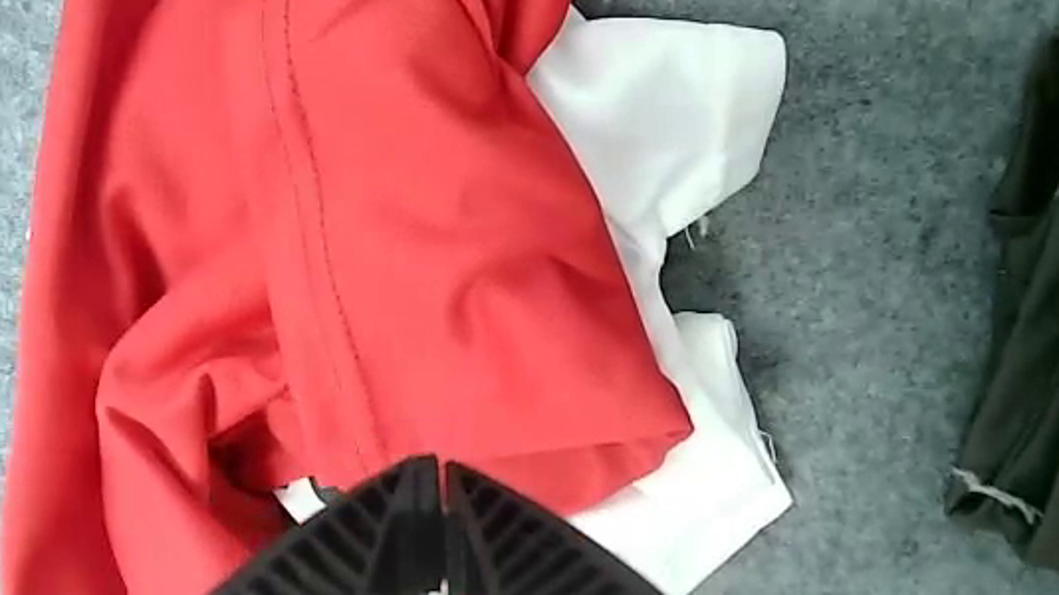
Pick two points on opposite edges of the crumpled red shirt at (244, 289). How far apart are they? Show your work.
Real size ≈ 13.2 cm
Edges: (24, 289), (627, 289)
Size in pixels = 627 - 24 = 603 px
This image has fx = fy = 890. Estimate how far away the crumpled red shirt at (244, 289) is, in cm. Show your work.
Depth = focal length × real size / size in pixels = 890 × 13.2 / 603 = 19.5 cm
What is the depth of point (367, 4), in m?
0.175
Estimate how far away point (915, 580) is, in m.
0.249
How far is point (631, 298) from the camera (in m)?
0.208
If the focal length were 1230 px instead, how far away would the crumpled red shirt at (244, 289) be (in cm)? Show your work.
Depth = focal length × real size / size in pixels = 1230 × 13.2 / 603 = 26.9 cm
